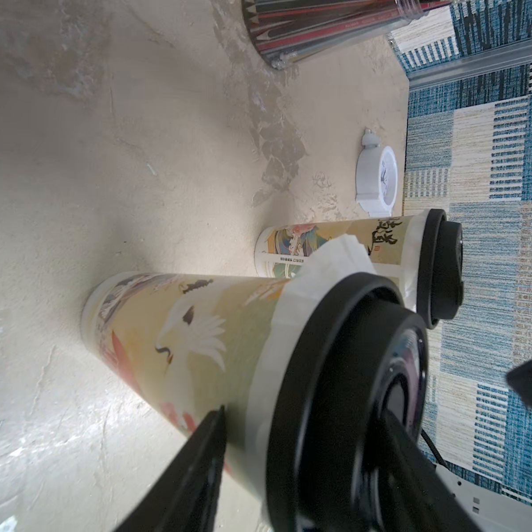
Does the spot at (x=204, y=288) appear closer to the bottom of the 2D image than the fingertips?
no
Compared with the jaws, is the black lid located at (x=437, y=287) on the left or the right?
right
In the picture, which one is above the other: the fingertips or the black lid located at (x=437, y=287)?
the black lid located at (x=437, y=287)
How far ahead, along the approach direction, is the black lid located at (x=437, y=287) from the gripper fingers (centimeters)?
13.1
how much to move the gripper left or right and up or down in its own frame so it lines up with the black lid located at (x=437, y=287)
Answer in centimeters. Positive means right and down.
(10.4, 3.3)
